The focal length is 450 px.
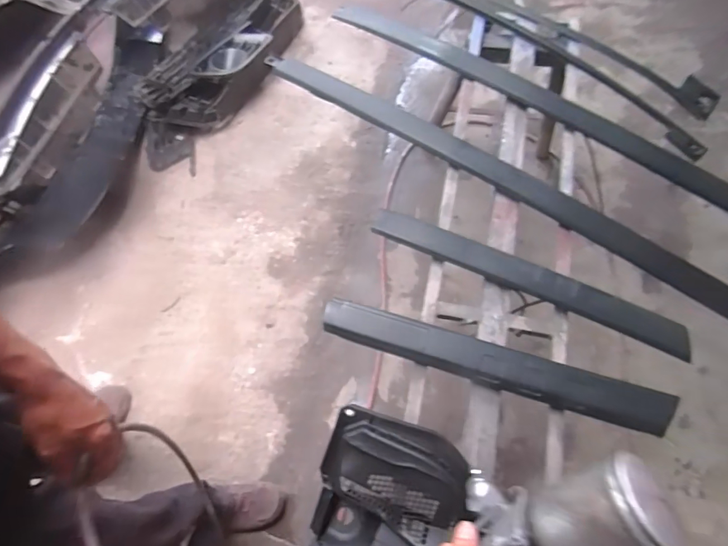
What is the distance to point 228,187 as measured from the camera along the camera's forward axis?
4.906 feet

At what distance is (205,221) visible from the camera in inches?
56.13

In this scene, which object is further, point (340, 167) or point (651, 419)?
point (340, 167)

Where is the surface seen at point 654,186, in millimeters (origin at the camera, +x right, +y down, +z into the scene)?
(917, -274, 1417)

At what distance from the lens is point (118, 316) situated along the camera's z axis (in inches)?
50.64

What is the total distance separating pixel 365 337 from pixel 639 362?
36.19 inches

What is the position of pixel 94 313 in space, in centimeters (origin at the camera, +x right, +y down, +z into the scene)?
(-76.8, 11.5, 127.8)

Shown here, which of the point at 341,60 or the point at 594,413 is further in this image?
the point at 341,60

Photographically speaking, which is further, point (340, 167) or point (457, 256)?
point (340, 167)

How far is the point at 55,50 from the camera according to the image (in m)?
1.105

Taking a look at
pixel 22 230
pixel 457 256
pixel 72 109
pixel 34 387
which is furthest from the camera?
pixel 22 230

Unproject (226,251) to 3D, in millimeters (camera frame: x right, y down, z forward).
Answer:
(-430, -67, 1402)

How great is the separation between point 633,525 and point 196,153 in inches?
59.98

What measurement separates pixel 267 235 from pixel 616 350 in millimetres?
1080

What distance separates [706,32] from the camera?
170.1cm

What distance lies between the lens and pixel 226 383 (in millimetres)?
1244

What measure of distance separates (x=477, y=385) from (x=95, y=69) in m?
1.207

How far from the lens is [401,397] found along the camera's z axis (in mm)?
1237

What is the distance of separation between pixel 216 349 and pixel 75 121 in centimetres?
68.1

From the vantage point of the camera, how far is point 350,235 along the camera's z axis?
144.0cm

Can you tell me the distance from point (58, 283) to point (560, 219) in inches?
52.91

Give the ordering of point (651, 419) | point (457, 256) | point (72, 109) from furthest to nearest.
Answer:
1. point (72, 109)
2. point (457, 256)
3. point (651, 419)

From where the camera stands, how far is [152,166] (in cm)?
146.3
